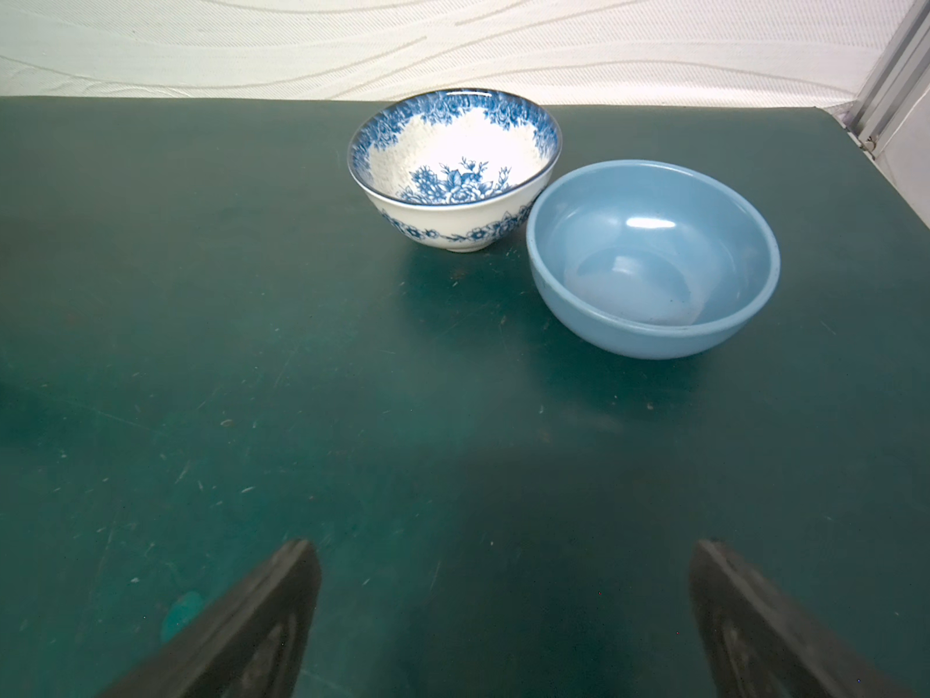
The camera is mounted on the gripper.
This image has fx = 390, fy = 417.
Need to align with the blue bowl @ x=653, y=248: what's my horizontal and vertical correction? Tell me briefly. Shift 95 millimeters to the right and 27 millimeters up.
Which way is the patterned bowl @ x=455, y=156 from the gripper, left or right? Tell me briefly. Should be left.
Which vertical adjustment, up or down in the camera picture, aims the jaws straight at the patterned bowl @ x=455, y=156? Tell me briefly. Head up to aim at the patterned bowl @ x=455, y=156.
